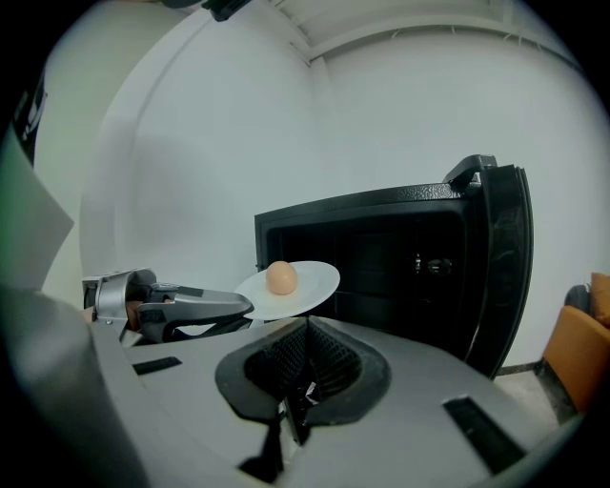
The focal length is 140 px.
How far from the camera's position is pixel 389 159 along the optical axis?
686 mm

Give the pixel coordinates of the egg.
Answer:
(280, 276)

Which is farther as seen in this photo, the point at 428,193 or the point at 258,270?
the point at 258,270

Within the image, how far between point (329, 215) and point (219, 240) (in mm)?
358

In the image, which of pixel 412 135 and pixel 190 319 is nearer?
pixel 190 319

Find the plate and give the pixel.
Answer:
(312, 280)

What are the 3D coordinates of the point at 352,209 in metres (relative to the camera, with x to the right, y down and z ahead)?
(0.062, -0.047, 0.189)

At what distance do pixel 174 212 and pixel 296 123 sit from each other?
75.3cm

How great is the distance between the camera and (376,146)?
709 millimetres

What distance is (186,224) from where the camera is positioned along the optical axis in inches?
12.74

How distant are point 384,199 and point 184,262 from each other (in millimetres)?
469

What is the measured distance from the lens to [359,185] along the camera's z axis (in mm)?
785

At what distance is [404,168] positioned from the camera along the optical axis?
0.65 meters

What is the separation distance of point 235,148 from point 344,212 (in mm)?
479

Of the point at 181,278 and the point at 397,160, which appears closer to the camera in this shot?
the point at 181,278

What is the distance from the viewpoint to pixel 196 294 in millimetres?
102

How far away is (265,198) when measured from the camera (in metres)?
0.53

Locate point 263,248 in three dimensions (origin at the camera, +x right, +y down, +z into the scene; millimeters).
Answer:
(-90, 9, 293)

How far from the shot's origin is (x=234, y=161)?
16.76 inches
